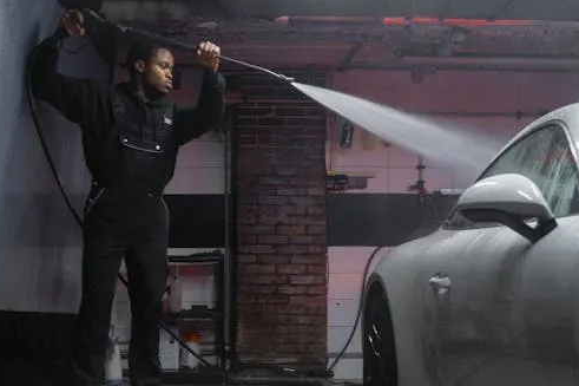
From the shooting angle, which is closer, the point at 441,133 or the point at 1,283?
the point at 1,283

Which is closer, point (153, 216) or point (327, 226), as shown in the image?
point (153, 216)

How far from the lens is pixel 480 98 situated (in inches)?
278

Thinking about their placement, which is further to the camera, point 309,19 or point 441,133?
point 441,133

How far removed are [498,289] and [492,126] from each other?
5.29 meters

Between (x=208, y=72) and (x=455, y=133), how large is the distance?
4.01 metres

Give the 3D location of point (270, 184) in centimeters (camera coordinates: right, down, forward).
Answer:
(-18, -7, 649)

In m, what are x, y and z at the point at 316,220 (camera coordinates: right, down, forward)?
(0.24, 0.25, 6.49)

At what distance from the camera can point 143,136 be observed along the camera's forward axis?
3554mm

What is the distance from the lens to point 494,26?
18.7 ft

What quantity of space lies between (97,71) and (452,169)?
3.54 metres

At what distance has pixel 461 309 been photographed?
7.37ft

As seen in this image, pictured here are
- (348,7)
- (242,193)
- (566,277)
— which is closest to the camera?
(566,277)

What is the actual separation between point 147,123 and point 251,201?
114 inches

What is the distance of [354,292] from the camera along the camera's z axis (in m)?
6.55

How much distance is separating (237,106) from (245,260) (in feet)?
4.62

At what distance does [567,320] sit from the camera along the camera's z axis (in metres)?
1.61

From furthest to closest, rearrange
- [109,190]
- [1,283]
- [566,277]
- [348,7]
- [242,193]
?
[242,193]
[348,7]
[109,190]
[1,283]
[566,277]

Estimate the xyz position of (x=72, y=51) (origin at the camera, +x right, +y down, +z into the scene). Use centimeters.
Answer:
(-117, -76, 388)

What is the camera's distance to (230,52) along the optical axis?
6532mm

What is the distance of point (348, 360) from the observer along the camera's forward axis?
641cm

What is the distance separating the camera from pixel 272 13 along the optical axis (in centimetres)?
533

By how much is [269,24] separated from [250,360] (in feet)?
9.19
